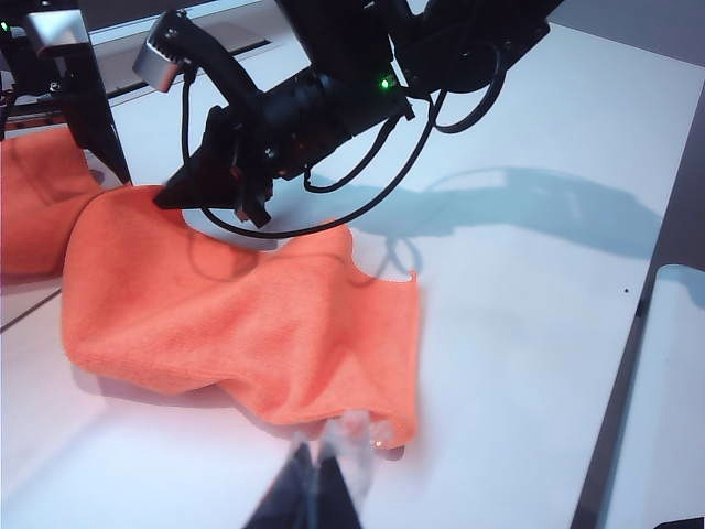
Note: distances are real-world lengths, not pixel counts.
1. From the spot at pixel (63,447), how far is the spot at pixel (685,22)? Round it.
It comes to 106 cm.
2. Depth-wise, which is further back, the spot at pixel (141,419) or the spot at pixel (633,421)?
I'd go with the spot at pixel (633,421).
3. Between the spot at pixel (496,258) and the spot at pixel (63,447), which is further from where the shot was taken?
My answer is the spot at pixel (496,258).
